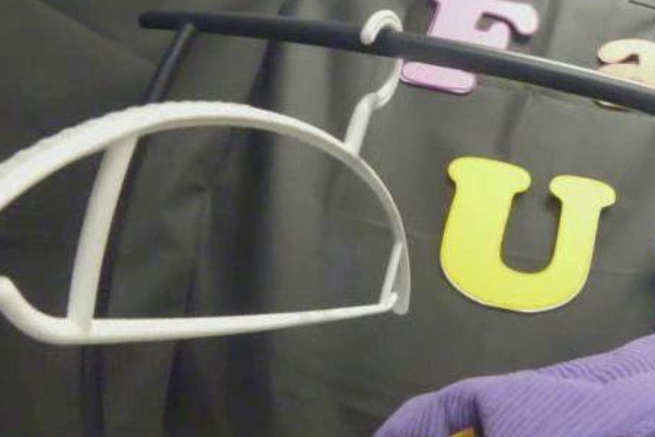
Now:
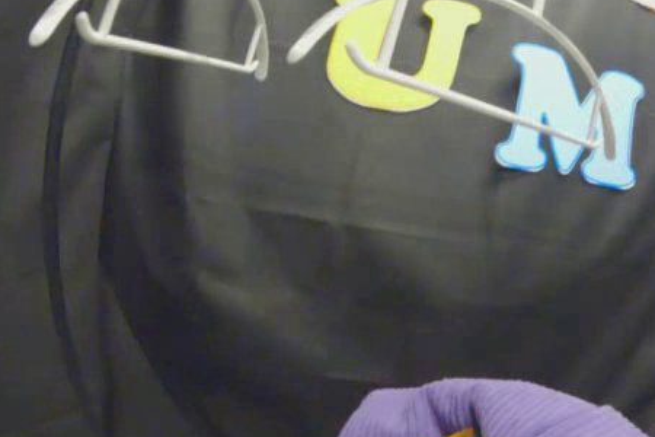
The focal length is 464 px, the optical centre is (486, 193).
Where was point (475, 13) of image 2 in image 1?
[609, 193]
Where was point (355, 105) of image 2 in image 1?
[477, 304]
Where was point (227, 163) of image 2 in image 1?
[319, 358]
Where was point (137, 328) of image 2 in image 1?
out of view
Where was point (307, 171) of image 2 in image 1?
[419, 376]
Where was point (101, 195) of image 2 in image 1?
[163, 365]
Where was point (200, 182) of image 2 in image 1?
[284, 374]
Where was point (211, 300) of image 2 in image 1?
out of view
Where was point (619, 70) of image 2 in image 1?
out of view
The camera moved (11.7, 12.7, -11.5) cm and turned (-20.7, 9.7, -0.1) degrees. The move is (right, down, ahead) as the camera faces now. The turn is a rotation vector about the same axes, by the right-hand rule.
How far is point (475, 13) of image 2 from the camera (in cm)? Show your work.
Match in image 1: (609, 193)
Lens distortion: too large to triangulate
Depth by eye ≈ 95.3 cm
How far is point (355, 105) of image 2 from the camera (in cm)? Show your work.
Match in image 1: (477, 304)
Lens distortion: too large to triangulate
Depth by eye ≈ 89.4 cm
